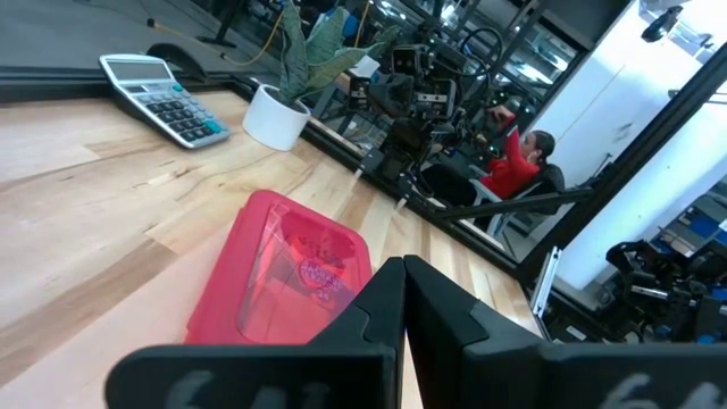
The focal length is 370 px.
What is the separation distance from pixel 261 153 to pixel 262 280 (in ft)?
1.13

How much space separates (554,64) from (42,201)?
4.68 m

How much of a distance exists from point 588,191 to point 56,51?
3.10m

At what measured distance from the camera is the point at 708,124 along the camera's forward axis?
312.6cm

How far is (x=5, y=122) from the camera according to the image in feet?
1.07

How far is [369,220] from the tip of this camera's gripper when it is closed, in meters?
0.50

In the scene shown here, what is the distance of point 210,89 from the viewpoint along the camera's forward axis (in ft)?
2.24

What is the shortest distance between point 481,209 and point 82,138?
666mm

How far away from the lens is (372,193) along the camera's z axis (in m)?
0.73

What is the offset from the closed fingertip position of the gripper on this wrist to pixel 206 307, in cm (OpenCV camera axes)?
(-11.1, 4.3, 11.9)

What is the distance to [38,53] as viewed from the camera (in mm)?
2212

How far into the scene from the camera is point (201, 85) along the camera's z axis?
644 millimetres

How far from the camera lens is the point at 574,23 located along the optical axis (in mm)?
3995

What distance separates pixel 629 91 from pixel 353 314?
509.9cm

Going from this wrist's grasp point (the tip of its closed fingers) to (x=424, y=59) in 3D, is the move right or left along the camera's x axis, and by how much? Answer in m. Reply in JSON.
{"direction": "right", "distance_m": 0.081}

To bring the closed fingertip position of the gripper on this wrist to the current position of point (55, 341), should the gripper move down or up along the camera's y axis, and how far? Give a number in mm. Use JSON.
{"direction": "down", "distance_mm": 59}

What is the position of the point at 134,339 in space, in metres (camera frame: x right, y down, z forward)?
(-0.153, 0.086, 0.239)

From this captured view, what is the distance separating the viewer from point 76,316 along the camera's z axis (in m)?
0.23

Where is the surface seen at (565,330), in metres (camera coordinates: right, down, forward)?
(0.438, 0.269, 0.807)

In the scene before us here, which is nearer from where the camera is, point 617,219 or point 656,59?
point 617,219

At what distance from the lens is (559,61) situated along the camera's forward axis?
401.9cm

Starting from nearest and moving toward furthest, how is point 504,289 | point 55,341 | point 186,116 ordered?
point 55,341, point 186,116, point 504,289

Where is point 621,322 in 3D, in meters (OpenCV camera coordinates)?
(0.557, 0.248, 0.795)

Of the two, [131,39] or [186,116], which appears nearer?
[186,116]

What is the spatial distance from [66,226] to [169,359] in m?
0.32

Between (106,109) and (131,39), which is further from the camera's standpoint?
(131,39)

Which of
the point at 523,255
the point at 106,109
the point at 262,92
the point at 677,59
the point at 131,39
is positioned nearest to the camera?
the point at 106,109
